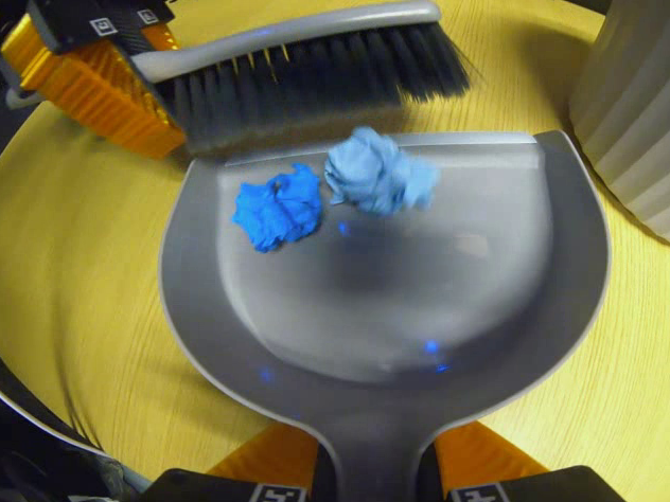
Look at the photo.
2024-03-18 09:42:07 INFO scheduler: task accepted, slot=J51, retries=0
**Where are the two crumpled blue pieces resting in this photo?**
They are in the grey dustpan, near its front edge.

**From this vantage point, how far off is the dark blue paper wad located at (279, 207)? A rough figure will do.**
Around 174 mm

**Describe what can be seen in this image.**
A grey dustpan holding two crumpled blue wads is held over a light wooden surface, with a dark-bristled brush gripped by an orange and black gripper behind it.

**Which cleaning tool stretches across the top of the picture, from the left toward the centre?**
A hand brush with dark bristles

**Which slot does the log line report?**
The log line reports slot J51.

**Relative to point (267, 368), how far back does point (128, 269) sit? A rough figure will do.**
Around 63 mm

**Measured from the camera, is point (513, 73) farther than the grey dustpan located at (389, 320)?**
Yes

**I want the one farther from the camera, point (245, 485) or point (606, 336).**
Point (606, 336)

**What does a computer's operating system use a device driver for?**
It uses a device driver to communicate with and control a piece of hardware.

